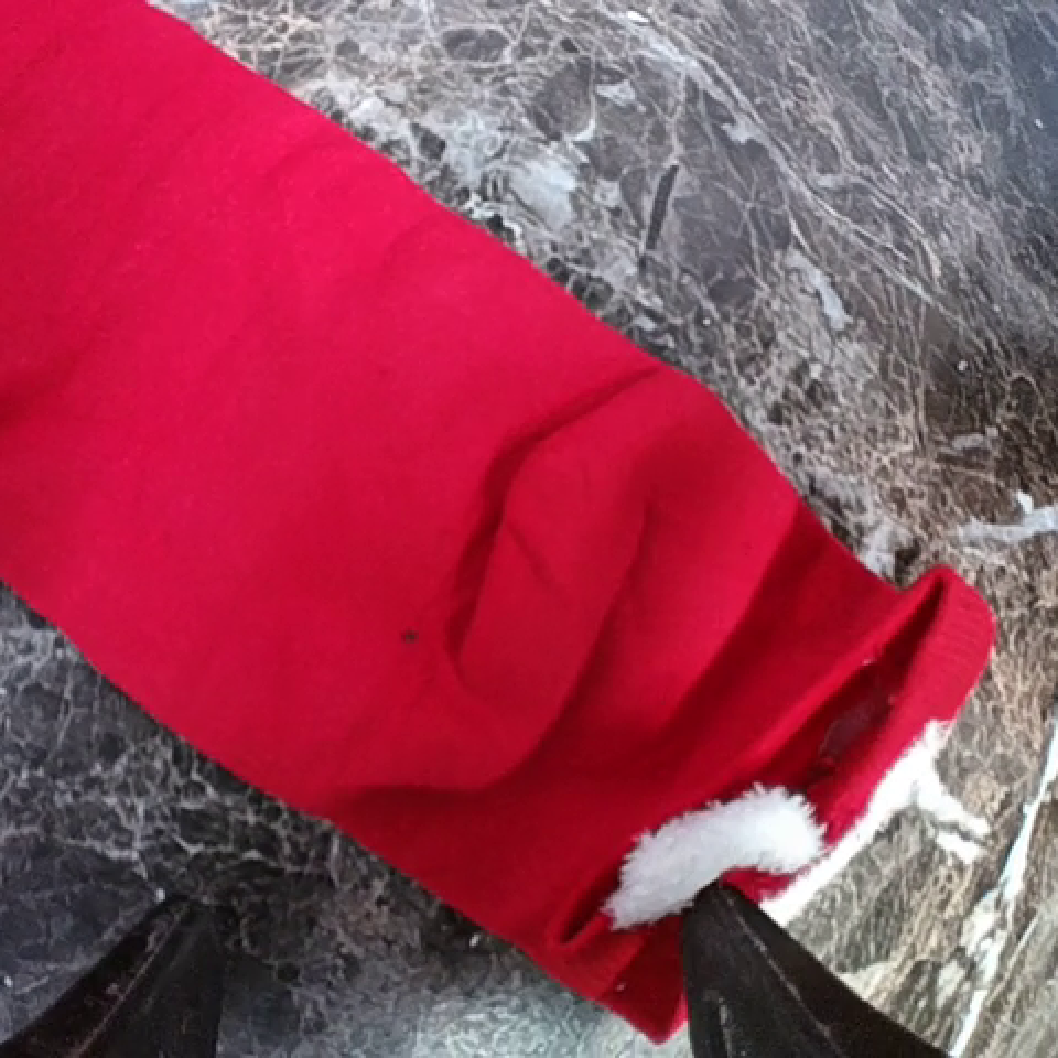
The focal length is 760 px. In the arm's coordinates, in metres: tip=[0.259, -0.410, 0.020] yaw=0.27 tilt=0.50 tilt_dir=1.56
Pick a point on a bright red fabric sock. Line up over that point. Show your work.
Bright red fabric sock: pixel (450, 567)
Where the gripper would land: (446, 912)
Offset right in the image ≈ 0.001 m
Offset up in the image ≈ 0.048 m
Image right, in the arm's axes = (cos(yaw), sin(yaw)) = (cos(0.27), sin(0.27)) = (0.964, 0.267)
Image up, in the arm's axes = (-sin(yaw), cos(yaw)) = (-0.267, 0.964)
Move = offset right × image right + offset up × image up = 0.001 × (0.964, 0.267) + 0.048 × (-0.267, 0.964) = (-0.012, 0.047) m
Target = tip + move = (0.259, -0.410) + (-0.012, 0.047) = (0.247, -0.363) m
Distance to move = √((-0.012)² + 0.047²) = 0.049 m
Lined up before moving (within 0.02 m)? 0.049 ≥ 0.02, so no
